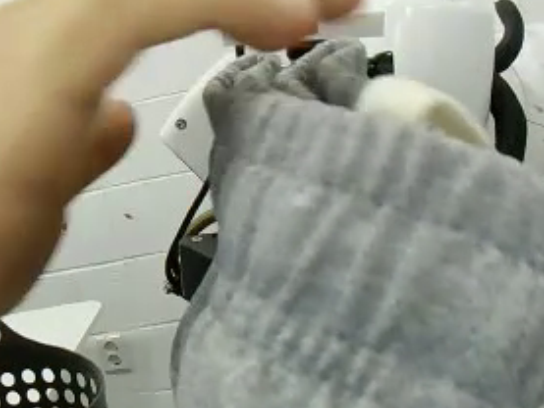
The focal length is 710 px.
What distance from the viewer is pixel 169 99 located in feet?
5.257

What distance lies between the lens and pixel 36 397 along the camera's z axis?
2.135 ft

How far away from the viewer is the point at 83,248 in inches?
65.86

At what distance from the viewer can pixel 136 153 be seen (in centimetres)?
162.5
